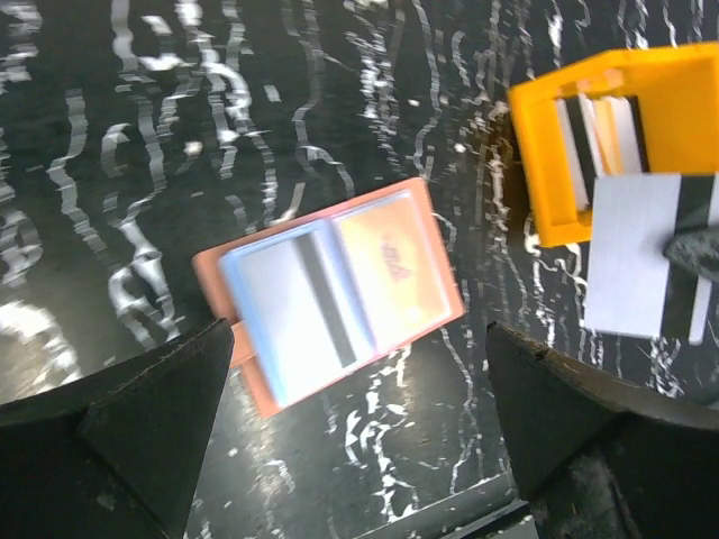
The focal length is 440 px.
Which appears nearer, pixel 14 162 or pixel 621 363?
pixel 14 162

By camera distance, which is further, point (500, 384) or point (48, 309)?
point (48, 309)

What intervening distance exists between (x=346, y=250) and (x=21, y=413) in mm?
215

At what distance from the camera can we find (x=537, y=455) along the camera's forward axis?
0.10 metres

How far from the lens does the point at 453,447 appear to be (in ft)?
1.06

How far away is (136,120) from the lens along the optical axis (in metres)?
0.23

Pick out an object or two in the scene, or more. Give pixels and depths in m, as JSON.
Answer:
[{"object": "held card", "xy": [643, 253], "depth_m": 0.218}, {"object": "orange tray", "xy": [538, 124], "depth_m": 0.311}]

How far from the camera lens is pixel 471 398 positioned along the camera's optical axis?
0.33 meters

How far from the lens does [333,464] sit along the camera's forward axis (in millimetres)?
281

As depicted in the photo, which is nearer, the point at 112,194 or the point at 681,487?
the point at 681,487

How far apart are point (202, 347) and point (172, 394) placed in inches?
0.85

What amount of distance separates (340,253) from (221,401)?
0.11 m

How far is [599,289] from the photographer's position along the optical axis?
0.23m

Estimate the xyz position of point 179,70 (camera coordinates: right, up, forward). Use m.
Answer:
(-0.102, 0.114, 0.242)

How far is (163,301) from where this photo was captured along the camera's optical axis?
23.8 centimetres

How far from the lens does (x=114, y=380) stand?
9.0cm

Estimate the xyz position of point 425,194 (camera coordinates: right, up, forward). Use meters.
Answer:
(0.044, 0.055, 0.305)

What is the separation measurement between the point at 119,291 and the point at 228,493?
13.1 cm
